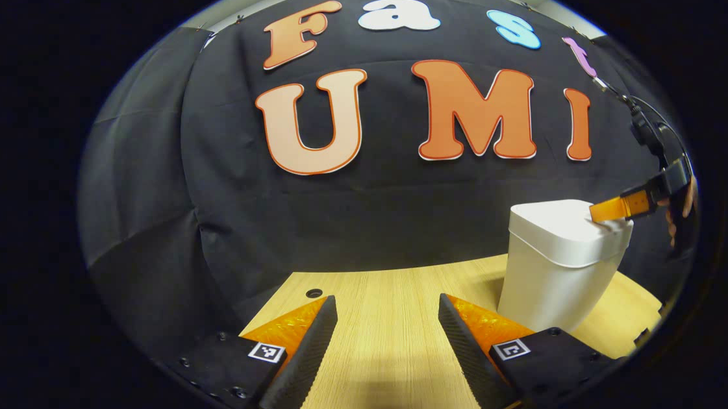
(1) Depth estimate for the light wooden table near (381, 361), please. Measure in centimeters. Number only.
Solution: 29.1
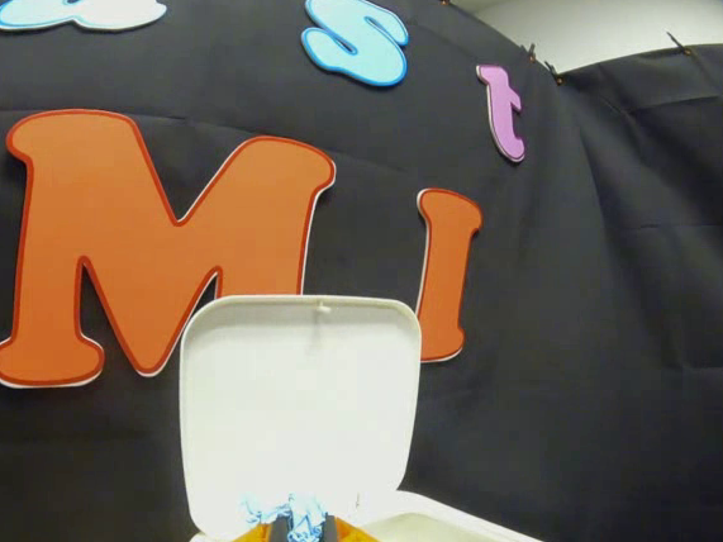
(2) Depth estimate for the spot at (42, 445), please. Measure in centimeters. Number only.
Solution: 29.2
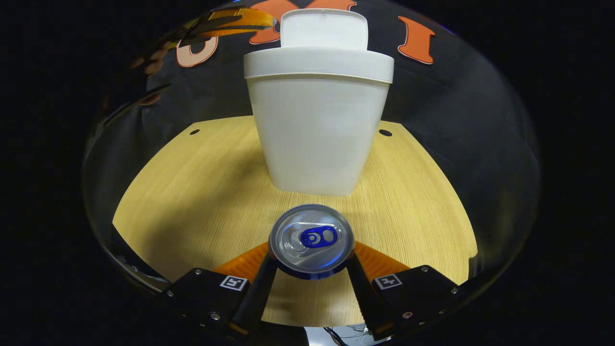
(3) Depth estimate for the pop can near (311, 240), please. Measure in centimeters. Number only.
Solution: 10.0
